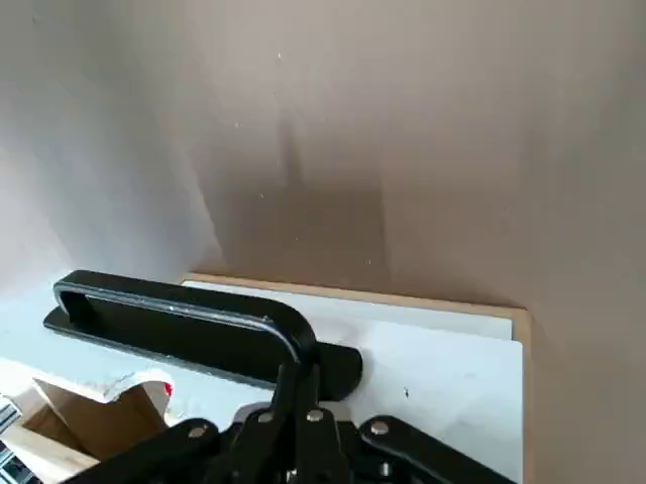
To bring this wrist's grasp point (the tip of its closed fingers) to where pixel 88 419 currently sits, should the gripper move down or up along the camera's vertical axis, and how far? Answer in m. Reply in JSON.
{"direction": "down", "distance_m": 0.086}

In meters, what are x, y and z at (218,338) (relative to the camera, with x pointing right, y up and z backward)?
(-0.054, -0.049, -0.200)

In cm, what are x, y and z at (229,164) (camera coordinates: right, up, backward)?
(-8.1, 6.8, -33.6)

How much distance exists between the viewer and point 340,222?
0.32 m

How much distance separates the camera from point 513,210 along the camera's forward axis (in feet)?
0.85

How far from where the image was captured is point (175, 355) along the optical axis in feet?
0.64

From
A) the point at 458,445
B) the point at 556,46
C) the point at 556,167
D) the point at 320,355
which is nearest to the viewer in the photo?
the point at 458,445

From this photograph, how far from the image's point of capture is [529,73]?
214 millimetres

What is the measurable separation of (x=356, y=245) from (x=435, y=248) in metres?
0.07

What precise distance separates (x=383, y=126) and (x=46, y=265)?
0.57 meters

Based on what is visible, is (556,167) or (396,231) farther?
(396,231)

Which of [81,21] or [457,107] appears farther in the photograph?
[81,21]

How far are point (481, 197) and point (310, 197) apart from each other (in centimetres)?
13.1

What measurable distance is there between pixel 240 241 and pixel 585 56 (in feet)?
0.98

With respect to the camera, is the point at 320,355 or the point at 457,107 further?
the point at 457,107

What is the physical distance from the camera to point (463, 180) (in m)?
0.26

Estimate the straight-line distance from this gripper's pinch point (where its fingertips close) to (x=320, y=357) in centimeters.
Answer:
2.2

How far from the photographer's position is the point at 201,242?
40.6 centimetres

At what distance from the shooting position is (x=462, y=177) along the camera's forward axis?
260mm

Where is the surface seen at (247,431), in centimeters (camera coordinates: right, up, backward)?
(-2.0, -4.9, -10.2)

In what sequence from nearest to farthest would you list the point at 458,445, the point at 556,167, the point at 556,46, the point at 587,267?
the point at 458,445 < the point at 556,46 < the point at 556,167 < the point at 587,267

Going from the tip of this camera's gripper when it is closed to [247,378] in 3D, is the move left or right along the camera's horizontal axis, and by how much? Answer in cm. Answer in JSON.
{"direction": "left", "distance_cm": 2.6}

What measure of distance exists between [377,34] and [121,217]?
346 mm

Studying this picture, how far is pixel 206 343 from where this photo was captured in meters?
0.20

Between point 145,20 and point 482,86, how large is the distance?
249mm

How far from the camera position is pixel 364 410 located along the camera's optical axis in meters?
0.16

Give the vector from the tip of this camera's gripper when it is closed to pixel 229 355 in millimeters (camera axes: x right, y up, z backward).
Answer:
(-37, 0, -34)
